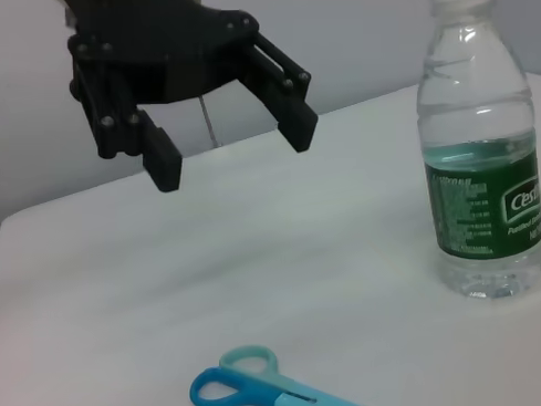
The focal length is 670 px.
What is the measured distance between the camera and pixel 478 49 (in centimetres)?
33.0

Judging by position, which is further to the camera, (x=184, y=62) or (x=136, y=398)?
(x=136, y=398)

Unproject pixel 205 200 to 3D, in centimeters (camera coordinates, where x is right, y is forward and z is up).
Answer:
(-6.1, 63.1, 0.2)

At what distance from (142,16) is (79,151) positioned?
45.9cm

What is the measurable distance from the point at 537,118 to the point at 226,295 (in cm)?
35.0

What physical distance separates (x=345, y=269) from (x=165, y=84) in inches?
7.38

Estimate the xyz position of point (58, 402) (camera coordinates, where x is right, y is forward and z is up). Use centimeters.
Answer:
(-12.2, 39.3, -11.5)

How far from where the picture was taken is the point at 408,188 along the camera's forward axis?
1.789 feet

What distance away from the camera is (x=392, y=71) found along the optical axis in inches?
31.95

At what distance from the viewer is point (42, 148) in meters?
0.741

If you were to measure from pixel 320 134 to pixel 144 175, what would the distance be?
7.84 inches

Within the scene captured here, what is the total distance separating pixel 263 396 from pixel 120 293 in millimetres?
193

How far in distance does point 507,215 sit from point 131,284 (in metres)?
0.284

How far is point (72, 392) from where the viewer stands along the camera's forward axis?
0.399 metres

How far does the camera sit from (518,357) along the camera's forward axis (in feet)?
1.075

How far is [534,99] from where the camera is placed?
26.19 inches

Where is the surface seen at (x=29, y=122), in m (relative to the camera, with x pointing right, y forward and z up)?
(-0.255, 0.728, 0.085)

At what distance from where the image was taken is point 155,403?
369 millimetres

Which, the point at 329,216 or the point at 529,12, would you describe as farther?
the point at 529,12

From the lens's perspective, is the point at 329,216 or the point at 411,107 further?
the point at 411,107

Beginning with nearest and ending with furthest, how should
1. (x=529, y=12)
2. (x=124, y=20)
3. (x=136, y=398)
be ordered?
(x=124, y=20), (x=136, y=398), (x=529, y=12)

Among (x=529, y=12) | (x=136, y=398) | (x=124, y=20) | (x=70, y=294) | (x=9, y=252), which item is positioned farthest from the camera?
(x=529, y=12)

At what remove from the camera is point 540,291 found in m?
0.372
